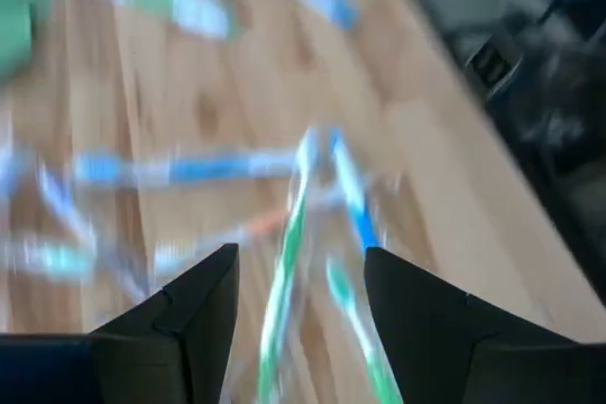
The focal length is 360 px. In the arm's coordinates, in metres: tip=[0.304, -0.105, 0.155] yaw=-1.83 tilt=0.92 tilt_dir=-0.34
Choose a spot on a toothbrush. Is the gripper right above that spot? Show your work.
Toothbrush: pixel (385, 387)
Going straight down, the gripper lands at: (263, 353)
Gap right in the picture: about 0.074 m
Gap up in the picture: about -0.019 m
Picture right, in the arm's axes = (cos(yaw), sin(yaw)) = (cos(-1.83), sin(-1.83)) = (-0.256, -0.967)
Picture up, in the arm's axes = (-sin(yaw), cos(yaw)) = (0.967, -0.256)
Move = gap right * picture right + gap up * picture up = 0.074 * (-0.256, -0.967) + (-0.019) * (0.967, -0.256) = (-0.037, -0.067) m
New position = tip + move = (0.304, -0.105) + (-0.037, -0.067) = (0.267, -0.172) m
Length of the move = sqrt((-0.037)^2 + (-0.067)^2) = 0.077 m
Lined up (within 0.02 m)? 0.077 >= 0.02, so no
